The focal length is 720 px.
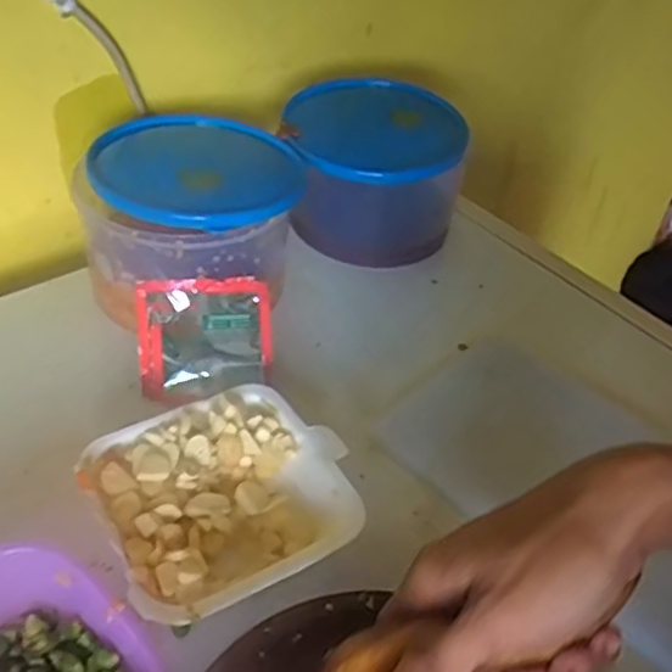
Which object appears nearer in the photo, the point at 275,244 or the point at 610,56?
the point at 275,244

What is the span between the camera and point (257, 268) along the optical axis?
48.9cm

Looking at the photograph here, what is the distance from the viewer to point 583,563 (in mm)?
262

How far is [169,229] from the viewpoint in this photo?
45.4cm

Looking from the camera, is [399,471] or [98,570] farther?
[399,471]

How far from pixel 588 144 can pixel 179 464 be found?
105.2cm

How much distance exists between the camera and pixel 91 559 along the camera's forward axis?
0.386m

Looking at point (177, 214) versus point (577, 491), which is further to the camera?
point (177, 214)

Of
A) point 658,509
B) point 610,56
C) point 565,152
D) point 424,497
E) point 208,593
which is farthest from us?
point 565,152

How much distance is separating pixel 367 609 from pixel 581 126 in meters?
1.051

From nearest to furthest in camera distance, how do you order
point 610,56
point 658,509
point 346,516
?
point 658,509 → point 346,516 → point 610,56

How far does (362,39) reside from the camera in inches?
41.57

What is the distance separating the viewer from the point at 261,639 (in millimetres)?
333

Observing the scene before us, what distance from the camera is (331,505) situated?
1.289 ft

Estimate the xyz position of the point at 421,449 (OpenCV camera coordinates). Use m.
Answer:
(0.055, 0.073, 0.460)

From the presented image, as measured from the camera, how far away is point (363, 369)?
1.692 feet

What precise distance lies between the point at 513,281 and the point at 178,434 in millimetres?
330

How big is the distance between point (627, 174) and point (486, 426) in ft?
3.240

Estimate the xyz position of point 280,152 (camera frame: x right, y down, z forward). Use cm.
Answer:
(-4.1, -13.6, 53.1)

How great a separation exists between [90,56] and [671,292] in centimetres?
134.0

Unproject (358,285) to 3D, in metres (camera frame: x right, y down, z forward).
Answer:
(0.018, -0.041, 0.576)

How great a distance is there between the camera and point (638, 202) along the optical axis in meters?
1.366

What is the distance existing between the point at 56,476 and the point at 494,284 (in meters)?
0.375
